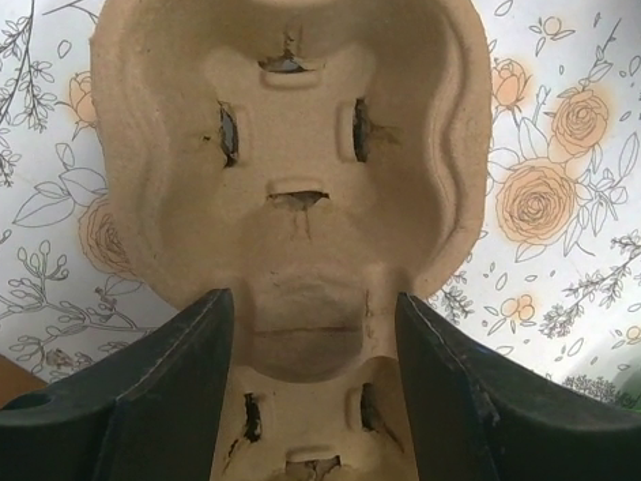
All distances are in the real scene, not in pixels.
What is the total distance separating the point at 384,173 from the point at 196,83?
0.216ft

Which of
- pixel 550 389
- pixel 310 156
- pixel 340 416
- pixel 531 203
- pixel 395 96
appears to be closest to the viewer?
pixel 550 389

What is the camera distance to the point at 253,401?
0.200 m

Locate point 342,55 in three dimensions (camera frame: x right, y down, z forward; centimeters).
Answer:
(0.7, -6.0, 17.3)

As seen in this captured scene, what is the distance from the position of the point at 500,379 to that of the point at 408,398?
45mm

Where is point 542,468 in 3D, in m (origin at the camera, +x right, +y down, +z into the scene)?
(0.023, 0.023, 0.055)

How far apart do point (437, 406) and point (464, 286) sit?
0.522 ft

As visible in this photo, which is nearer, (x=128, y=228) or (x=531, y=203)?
(x=128, y=228)

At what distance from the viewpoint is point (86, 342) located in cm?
23.4

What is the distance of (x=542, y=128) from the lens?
0.778ft

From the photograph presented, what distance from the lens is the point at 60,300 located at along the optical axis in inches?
8.94

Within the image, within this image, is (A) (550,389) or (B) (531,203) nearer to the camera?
(A) (550,389)

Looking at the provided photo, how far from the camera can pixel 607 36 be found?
230 mm

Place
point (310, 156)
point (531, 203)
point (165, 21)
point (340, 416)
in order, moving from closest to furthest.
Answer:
point (165, 21) → point (310, 156) → point (340, 416) → point (531, 203)

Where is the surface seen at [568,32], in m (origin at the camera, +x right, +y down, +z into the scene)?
(0.106, -0.089, 0.227)

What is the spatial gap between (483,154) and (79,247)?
166 mm

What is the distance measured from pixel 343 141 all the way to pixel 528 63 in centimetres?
10.4

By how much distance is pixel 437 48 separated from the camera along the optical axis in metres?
0.145

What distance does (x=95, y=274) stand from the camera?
22.6 centimetres

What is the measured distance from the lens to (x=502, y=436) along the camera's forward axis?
0.215 feet

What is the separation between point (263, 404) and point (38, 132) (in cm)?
13.8

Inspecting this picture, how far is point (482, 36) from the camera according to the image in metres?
0.141
